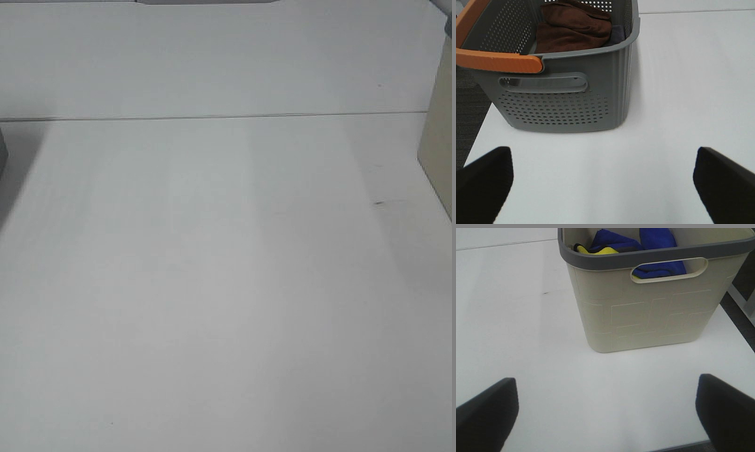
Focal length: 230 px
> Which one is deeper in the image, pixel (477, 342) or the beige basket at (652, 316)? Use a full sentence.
From the camera's viewpoint, the farther of the beige basket at (652, 316) and pixel (477, 342) is pixel (477, 342).
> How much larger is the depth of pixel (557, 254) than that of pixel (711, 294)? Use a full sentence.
Along the optical axis, pixel (557, 254) is offset behind pixel (711, 294) by 12.5 in.
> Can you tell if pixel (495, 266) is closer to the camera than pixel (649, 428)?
No
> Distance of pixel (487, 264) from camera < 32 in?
Yes
